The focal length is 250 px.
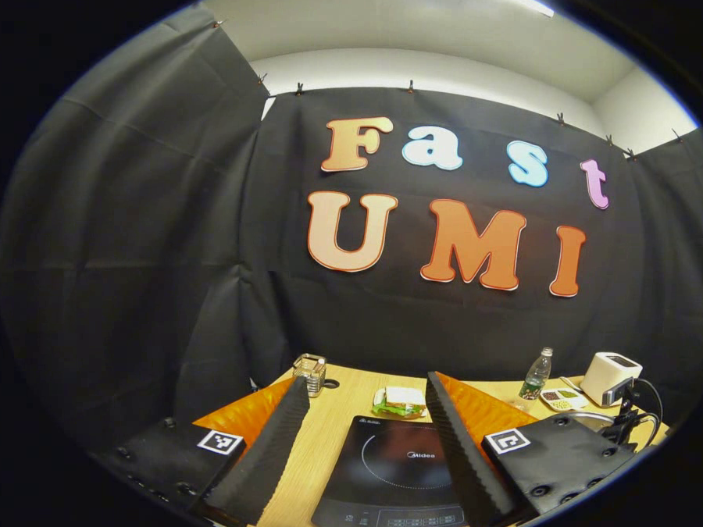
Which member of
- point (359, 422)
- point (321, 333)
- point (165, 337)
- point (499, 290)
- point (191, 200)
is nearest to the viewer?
point (359, 422)

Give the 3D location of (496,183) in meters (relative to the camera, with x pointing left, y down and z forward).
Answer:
(-0.526, -0.340, 0.762)

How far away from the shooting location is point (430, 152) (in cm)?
82.2

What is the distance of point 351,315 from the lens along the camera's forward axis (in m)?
0.83

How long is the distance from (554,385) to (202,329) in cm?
120.6

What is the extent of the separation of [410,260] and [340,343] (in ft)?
1.34

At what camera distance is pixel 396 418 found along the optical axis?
18.25 inches

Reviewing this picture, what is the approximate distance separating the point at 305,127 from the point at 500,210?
2.887ft

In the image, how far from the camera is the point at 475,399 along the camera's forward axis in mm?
95

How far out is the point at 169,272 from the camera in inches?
22.75

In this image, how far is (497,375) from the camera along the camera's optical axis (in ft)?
2.37

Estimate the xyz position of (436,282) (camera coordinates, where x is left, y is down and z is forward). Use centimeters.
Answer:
(-27.8, 6.9, 78.4)

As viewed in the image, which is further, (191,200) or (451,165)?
(451,165)

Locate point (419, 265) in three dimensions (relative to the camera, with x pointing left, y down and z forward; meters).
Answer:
(-0.222, 0.005, 0.798)

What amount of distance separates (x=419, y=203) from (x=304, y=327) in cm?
64.7

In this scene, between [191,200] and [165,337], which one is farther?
[191,200]

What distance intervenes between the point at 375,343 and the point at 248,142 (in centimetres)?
101.4

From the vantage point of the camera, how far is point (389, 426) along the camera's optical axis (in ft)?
1.26

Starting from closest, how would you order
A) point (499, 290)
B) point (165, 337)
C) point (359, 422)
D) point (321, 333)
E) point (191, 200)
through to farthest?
point (359, 422) < point (165, 337) < point (191, 200) < point (499, 290) < point (321, 333)

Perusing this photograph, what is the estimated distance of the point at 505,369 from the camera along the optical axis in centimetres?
71.8

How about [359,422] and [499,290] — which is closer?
[359,422]

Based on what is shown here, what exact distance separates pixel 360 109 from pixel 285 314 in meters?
1.02

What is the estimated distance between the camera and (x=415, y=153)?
834mm
